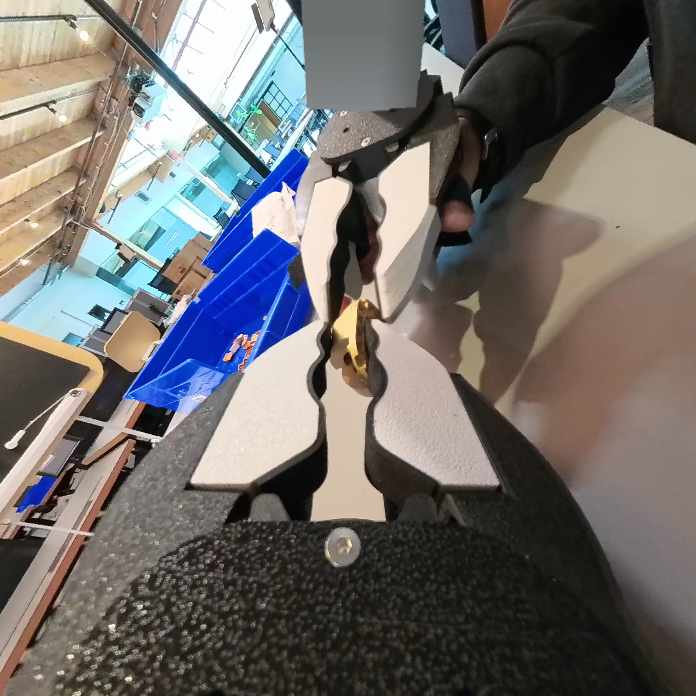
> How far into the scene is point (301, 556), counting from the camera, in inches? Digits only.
1.9
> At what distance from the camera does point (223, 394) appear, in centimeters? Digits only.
8.5
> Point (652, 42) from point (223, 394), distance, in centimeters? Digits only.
30.2
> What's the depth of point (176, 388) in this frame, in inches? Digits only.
14.4
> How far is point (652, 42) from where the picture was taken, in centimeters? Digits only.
17.1
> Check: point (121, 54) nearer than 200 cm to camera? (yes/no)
No.
